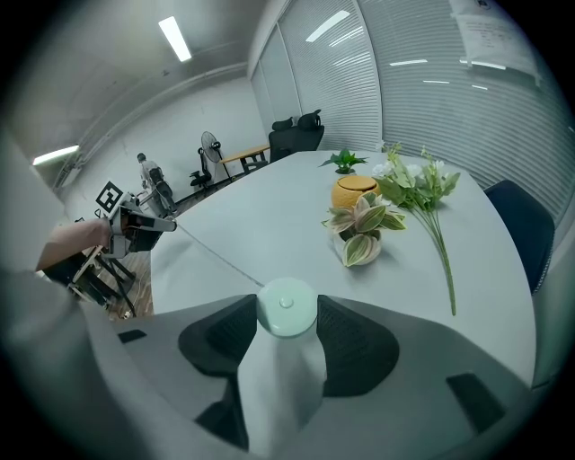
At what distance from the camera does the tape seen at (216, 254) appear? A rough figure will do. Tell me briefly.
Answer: Roughly 261 mm.
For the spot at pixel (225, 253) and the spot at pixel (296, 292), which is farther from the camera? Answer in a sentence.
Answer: I think the spot at pixel (225, 253).
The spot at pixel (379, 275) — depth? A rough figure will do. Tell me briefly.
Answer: Around 154 mm.
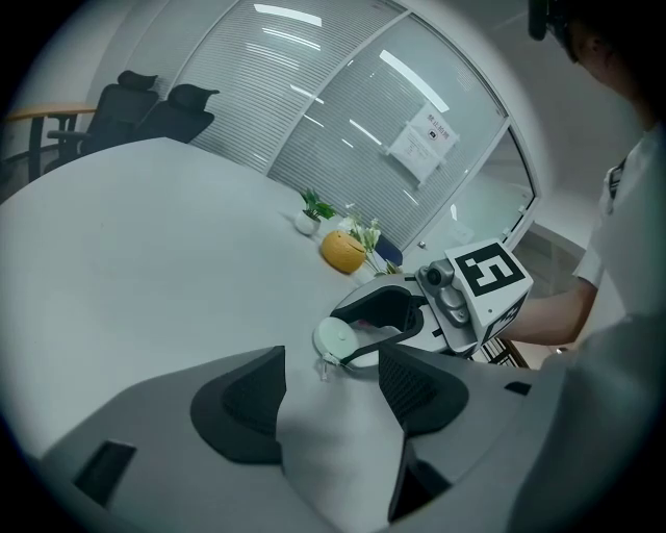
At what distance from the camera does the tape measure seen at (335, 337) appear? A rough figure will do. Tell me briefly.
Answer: Roughly 147 mm.
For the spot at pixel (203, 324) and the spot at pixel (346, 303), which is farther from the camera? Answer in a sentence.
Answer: I think the spot at pixel (346, 303).
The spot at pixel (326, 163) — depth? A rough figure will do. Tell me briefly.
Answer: Around 854 mm.
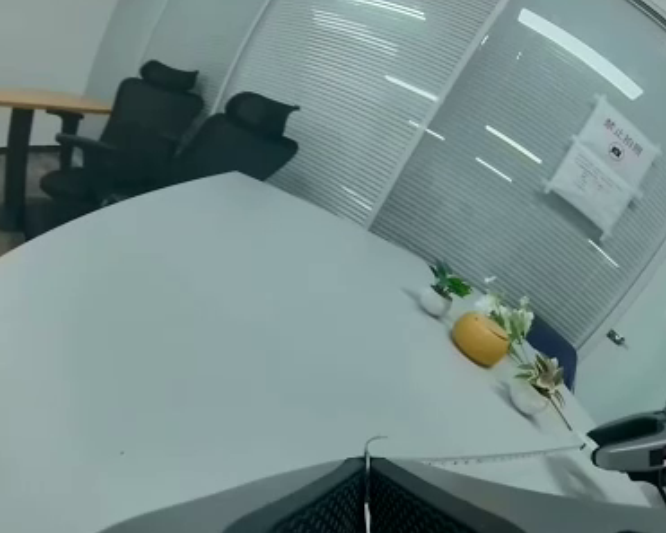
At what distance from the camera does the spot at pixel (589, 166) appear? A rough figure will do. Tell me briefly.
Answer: Roughly 797 mm.
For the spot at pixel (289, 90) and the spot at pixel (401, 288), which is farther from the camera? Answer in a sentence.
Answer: I think the spot at pixel (289, 90).
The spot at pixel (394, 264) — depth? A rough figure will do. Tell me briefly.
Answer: Around 695 mm.
